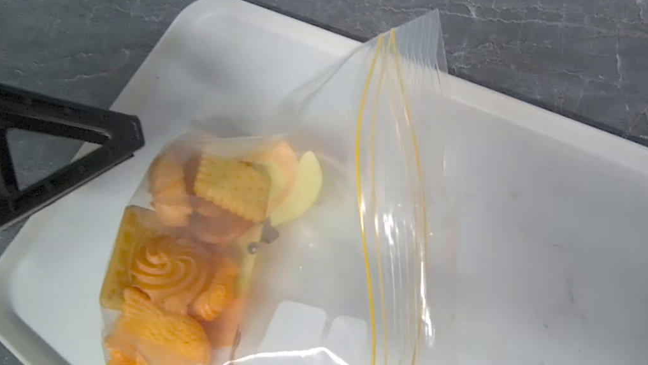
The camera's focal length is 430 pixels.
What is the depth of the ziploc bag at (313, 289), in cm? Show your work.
True size ≈ 19.1 cm
Edges: (102, 288), (448, 291)
Apparent size = √((448 - 102)² + (291 - 288)²) = 346 px
Distance from the camera = focal length · true size / apparent size = 430 · 19.1 / 346 = 23.7 cm
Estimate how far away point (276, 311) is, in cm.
25.3
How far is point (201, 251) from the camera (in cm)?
24.3
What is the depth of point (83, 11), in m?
0.392
